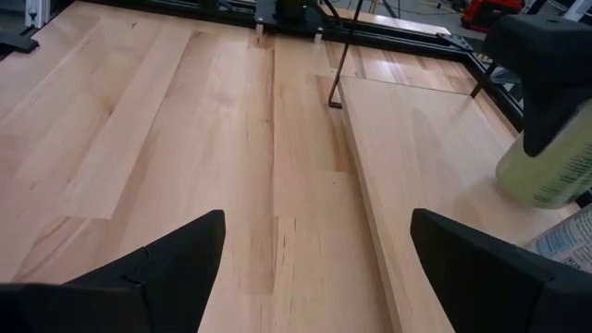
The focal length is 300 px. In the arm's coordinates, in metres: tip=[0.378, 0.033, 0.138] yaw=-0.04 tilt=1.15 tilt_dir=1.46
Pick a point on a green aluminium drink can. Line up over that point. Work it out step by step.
Green aluminium drink can: pixel (546, 179)
Where the gripper would land: below the image
Gap right in the image ≈ 0.214 m
Gap up in the image ≈ 0.107 m
Image right, in the arm's axes = (cos(yaw), sin(yaw)) = (cos(-0.04), sin(-0.04)) = (0.999, -0.040)
Image up, in the arm's axes = (-sin(yaw), cos(yaw)) = (0.040, 0.999)
Move = gap right × image right + gap up × image up = 0.214 × (0.999, -0.040) + 0.107 × (0.040, 0.999) = (0.218, 0.098) m
New position = tip + move = (0.378, 0.033) + (0.218, 0.098) = (0.596, 0.131) m
Distance to move = √(0.218² + 0.098²) = 0.239 m
Lined up to begin with (within 0.02 m)? 0.239 ≥ 0.02, so no
